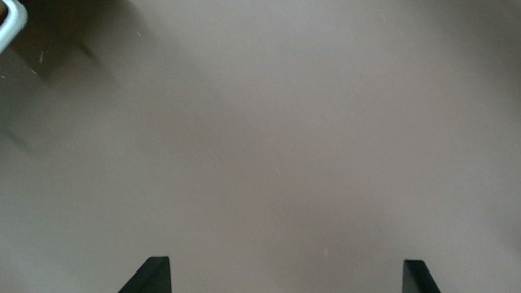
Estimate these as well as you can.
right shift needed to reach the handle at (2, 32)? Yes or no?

no

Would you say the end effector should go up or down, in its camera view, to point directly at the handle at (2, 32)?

up

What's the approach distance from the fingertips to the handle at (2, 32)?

0.276 m

